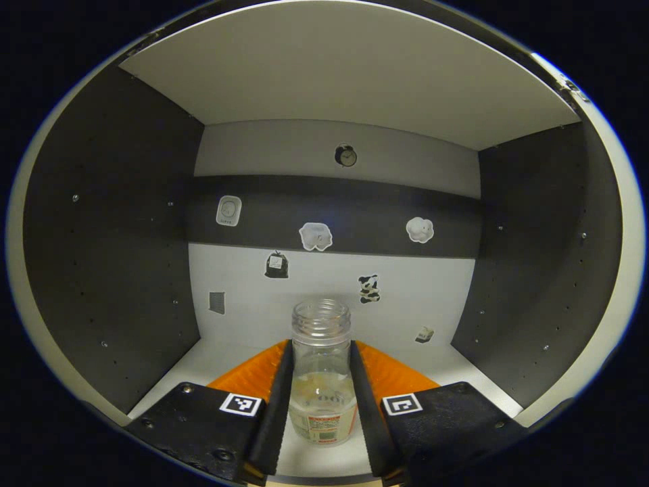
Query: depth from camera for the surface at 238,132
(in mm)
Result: 264 mm.
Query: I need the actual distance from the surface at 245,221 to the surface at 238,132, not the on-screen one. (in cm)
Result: 15.7 cm.
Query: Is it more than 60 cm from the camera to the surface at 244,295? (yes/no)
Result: No.
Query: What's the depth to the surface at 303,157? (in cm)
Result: 27.2 cm.
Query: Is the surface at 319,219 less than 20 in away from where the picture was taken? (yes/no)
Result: Yes.
